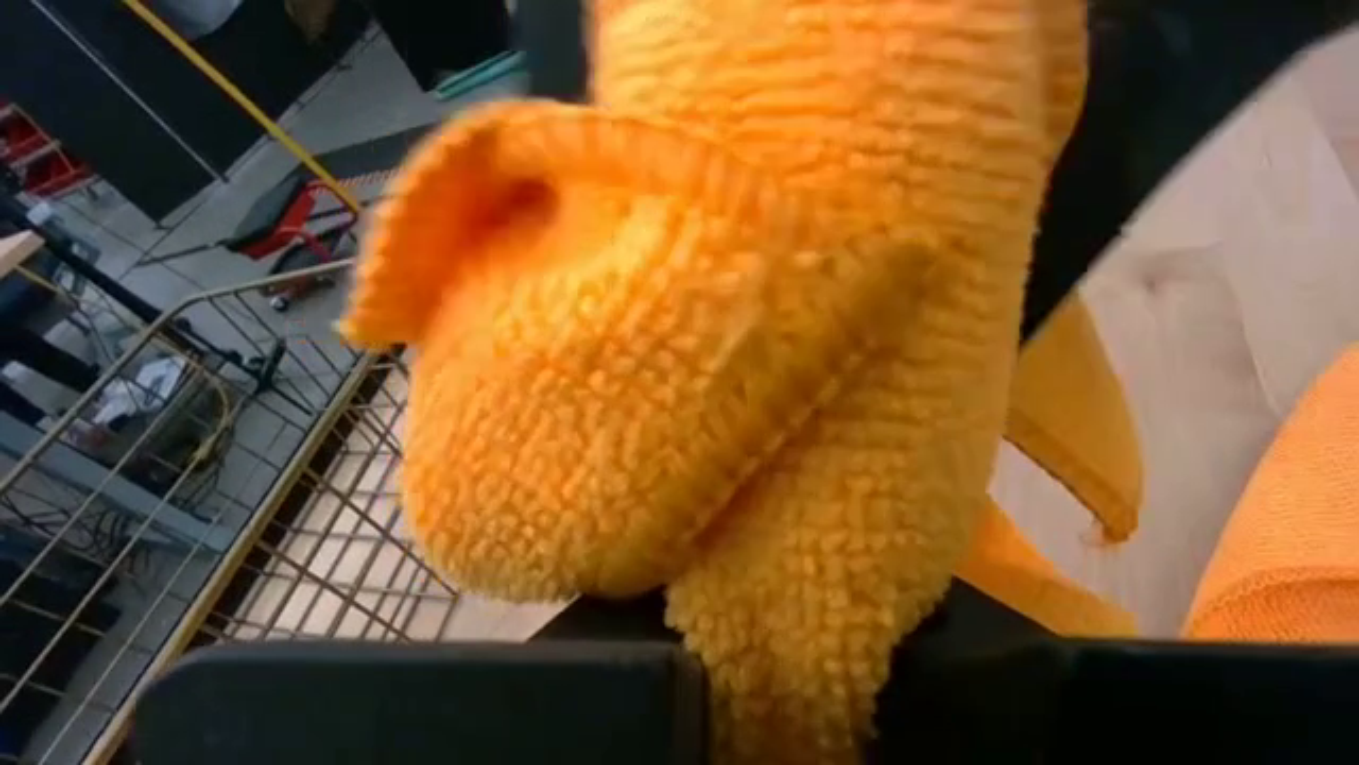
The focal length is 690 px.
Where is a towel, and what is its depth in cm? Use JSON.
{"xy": [691, 268], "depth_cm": 5.6}
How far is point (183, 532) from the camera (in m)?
2.032
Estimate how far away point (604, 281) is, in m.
0.057
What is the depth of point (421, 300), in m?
0.065
